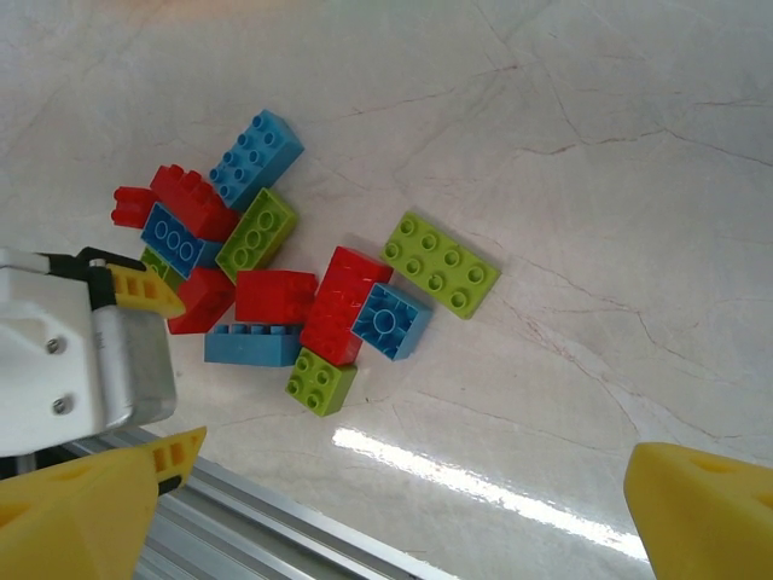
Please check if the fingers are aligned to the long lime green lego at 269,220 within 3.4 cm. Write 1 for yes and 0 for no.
0

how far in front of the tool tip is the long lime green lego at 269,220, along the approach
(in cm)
Approximately 23.9 cm.

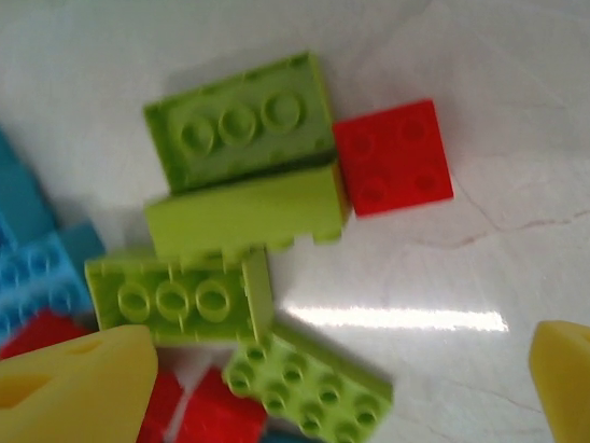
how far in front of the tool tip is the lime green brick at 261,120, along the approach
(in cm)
Approximately 7.1 cm.

